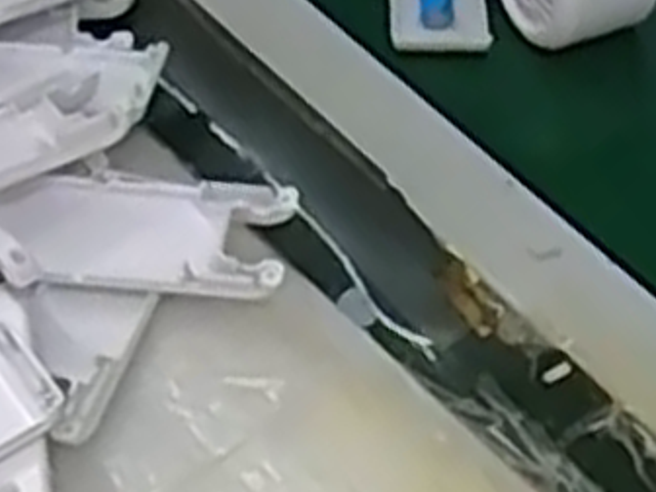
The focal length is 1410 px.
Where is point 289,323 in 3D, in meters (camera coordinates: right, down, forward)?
(-0.012, 0.025, 0.455)

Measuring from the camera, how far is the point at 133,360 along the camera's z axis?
45.0cm

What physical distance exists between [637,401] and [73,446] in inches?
7.03

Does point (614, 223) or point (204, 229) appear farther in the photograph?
point (614, 223)

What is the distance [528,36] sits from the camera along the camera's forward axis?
557 millimetres

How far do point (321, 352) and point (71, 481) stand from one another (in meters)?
0.086

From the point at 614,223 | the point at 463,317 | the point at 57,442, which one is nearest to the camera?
the point at 57,442

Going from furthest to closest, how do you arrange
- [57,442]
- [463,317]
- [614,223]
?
[614,223] > [463,317] > [57,442]

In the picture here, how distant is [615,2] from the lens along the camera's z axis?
21.08 inches

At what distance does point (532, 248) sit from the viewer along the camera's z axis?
486 millimetres

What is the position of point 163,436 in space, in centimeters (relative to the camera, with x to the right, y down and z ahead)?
(-5.0, 5.8, 43.3)

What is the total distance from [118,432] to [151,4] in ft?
0.621

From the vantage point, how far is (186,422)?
0.435m

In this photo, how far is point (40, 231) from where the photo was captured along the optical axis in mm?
479

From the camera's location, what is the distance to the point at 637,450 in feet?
1.440

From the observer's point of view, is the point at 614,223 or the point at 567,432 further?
the point at 614,223

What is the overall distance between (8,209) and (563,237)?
189 mm

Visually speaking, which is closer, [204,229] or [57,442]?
[57,442]

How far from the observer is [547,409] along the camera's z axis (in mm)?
447

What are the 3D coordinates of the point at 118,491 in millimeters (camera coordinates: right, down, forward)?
(-61, 72, 420)

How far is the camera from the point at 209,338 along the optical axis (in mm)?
456

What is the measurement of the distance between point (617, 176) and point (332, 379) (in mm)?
425

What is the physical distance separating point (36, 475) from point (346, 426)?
9.2 centimetres
